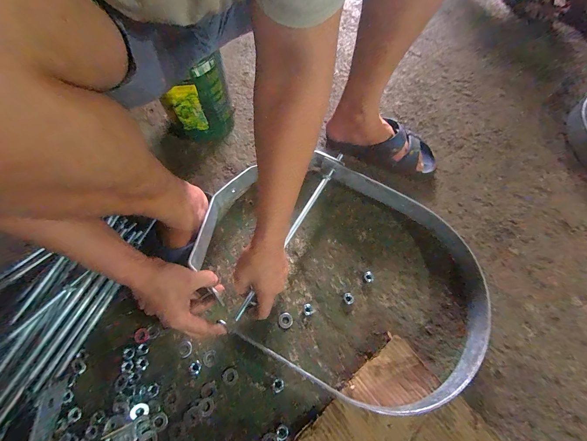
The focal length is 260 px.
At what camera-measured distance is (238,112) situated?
0.709m

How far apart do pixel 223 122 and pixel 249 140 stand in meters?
0.076

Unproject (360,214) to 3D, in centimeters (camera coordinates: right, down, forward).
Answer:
(14.9, -1.4, 58.4)

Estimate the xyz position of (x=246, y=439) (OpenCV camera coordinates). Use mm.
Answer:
(-72, 338, 402)

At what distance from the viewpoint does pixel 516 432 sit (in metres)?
0.428

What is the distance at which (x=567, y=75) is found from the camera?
82.1 cm

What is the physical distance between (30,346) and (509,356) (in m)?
0.818

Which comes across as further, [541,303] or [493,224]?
[493,224]

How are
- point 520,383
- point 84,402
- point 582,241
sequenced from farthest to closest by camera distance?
point 582,241
point 520,383
point 84,402

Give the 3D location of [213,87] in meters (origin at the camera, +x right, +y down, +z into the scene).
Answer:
(-0.173, -0.289, 0.568)

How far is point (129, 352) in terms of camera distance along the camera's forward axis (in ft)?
1.457

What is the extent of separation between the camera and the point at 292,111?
287 mm

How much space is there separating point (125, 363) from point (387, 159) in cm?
64.9

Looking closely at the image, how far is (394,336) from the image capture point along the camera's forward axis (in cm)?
45.8

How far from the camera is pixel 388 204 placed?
0.587 meters

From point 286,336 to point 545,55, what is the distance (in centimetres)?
127.2

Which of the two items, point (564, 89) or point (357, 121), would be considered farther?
point (564, 89)

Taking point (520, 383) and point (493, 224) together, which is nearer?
point (520, 383)

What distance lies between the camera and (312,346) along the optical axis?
1.524ft

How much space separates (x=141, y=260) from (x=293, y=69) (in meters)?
0.309

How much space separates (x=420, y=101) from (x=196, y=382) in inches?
33.89

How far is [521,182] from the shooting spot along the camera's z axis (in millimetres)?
636

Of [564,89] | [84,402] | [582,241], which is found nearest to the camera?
[84,402]
